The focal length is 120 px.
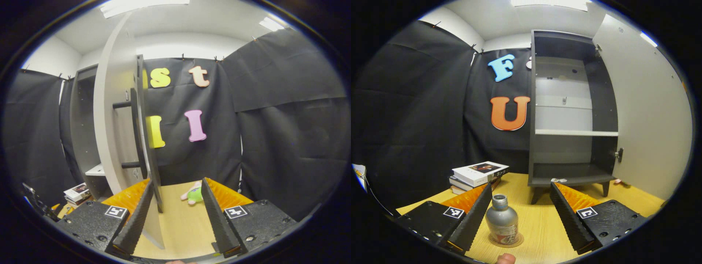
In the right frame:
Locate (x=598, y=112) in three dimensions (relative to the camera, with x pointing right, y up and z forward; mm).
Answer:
(378, 118, 518)

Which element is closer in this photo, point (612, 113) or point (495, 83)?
point (612, 113)

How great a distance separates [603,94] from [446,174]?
113.9cm

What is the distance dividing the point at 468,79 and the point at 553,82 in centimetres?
72.5

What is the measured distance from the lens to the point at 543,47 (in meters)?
0.514

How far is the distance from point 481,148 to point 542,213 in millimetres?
674

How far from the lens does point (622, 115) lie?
326 mm

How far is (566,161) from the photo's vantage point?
58.4 centimetres

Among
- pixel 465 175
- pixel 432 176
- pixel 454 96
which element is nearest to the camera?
pixel 465 175

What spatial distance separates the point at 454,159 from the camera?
740 millimetres

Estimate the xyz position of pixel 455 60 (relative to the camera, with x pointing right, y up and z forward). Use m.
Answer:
(-0.600, 0.690, 0.687)

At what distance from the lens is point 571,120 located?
0.611 m

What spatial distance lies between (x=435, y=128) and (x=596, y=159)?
39.21 inches

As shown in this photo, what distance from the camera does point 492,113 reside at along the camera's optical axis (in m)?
0.834

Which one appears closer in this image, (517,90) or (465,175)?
(465,175)

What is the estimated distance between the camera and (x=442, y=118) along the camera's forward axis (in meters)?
0.669

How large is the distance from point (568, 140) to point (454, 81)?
3.136 ft

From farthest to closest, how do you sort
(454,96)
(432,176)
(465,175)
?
(454,96), (432,176), (465,175)

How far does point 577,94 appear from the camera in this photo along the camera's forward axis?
61.5 centimetres

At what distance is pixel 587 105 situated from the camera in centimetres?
59.9

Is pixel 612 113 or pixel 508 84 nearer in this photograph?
pixel 612 113

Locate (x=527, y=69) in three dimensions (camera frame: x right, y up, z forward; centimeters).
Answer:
(1.0, 59.5, 85.8)

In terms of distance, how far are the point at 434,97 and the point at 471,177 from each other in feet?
2.173
